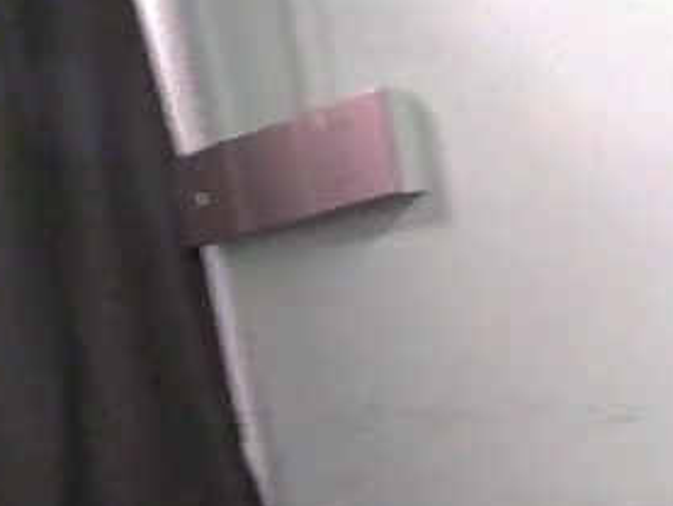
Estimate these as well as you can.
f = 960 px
### How far does the point at x=71, y=339 lie from the point of view of this shot? (Unit: millimeters) A rough figure will do. Tell me briefly.
The point at x=71, y=339 lies at roughly 904 mm from the camera.

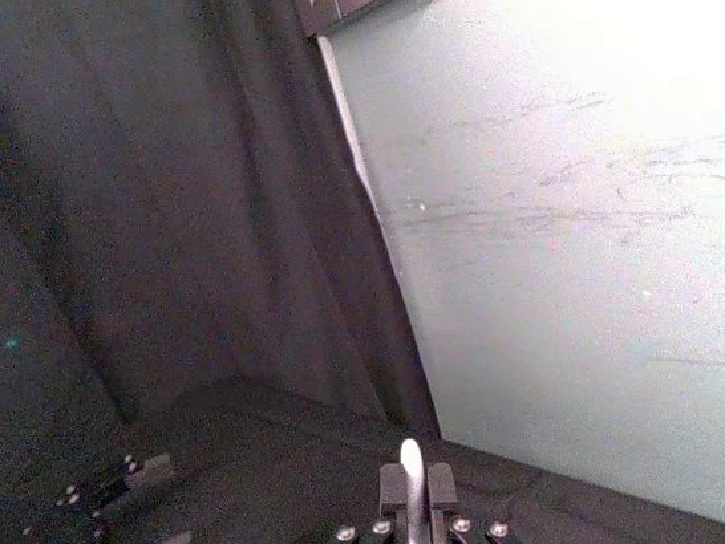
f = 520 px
### How far does the point at x=331, y=313 lie from the point of view of this shot? (Unit: millimeters) A rough figure will do. Tell me briefly.
The point at x=331, y=313 lies at roughly 922 mm from the camera.

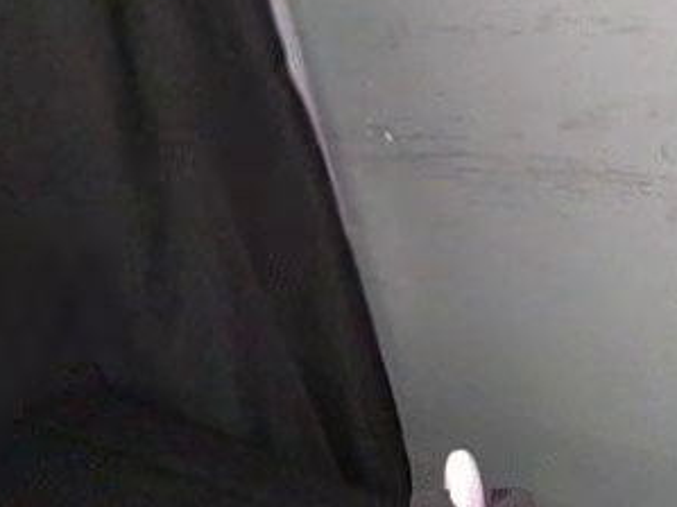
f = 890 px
### How far does the point at x=247, y=256 lie from the point of view of this shot? (Unit: millimeters) A rough figure will do. Tell me briefly.
The point at x=247, y=256 lies at roughly 1027 mm from the camera.

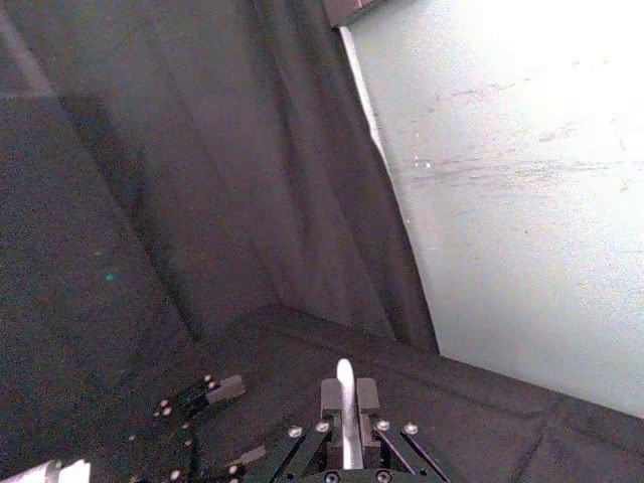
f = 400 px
### How far does the point at x=388, y=176 lie from the point of view of this shot? (Unit: millimeters) A rough figure will do. Tell me briefly.
The point at x=388, y=176 lies at roughly 816 mm from the camera.

